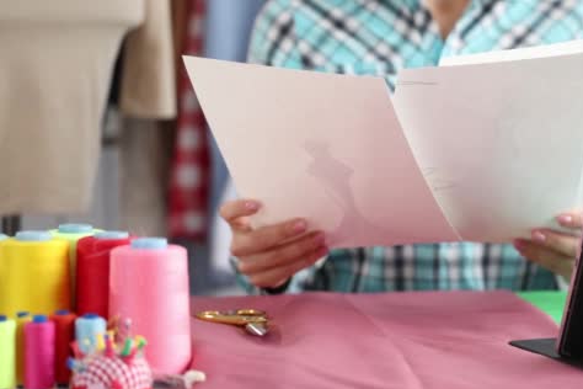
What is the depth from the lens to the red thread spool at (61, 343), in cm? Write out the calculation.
Edges: (64, 309), (57, 384)
Actual size parallel to the image plane ≈ 6.3 cm
Apparent size = sqrt((64 - 57)^2 + (384 - 309)^2) = 75 px
Focal length ≈ 2080 px
Distance = focal length * actual size / apparent size = 2080 * 6.3 / 75 = 174.7 cm
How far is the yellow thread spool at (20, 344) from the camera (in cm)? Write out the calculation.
Edges: (24, 311), (17, 386)
Actual size parallel to the image plane ≈ 6.2 cm
Apparent size = sqrt((24 - 17)^2 + (386 - 311)^2) = 75 px
Distance = focal length * actual size / apparent size = 2080 * 6.2 / 75 = 171.9 cm
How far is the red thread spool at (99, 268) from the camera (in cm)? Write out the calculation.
Edges: (110, 230), (102, 316)
Actual size parallel to the image plane ≈ 7.4 cm
Apparent size = sqrt((110 - 102)^2 + (316 - 230)^2) = 86 px
Distance = focal length * actual size / apparent size = 2080 * 7.4 / 86 = 179.0 cm
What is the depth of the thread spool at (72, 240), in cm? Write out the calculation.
Edges: (97, 229), (71, 305)
Actual size parallel to the image plane ≈ 7.0 cm
Apparent size = sqrt((97 - 71)^2 + (305 - 229)^2) = 80 px
Distance = focal length * actual size / apparent size = 2080 * 7.0 / 80 = 182.0 cm
